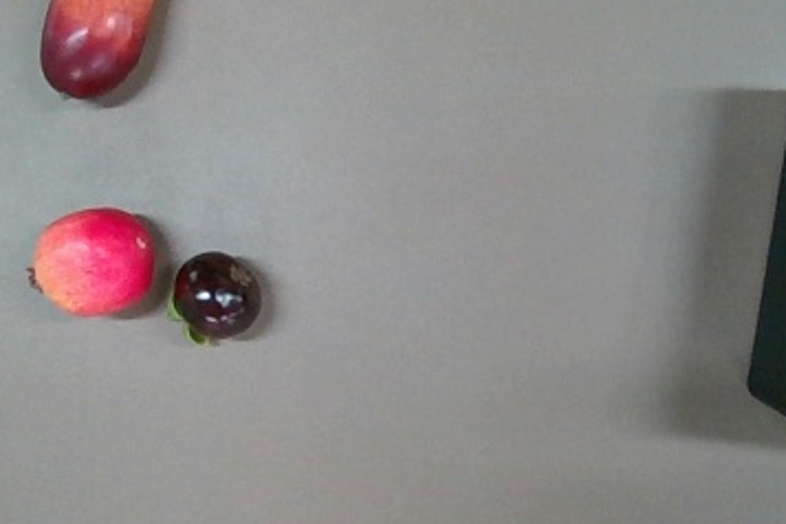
- If the camera rolled a full turn around its lens axis, which side of the image would the dark plum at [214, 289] be on, right or left?
- left
- Suppose a toy car drives from the dark plum straight to the photo's right side. Does it have to cross the middle of the photo?
- yes
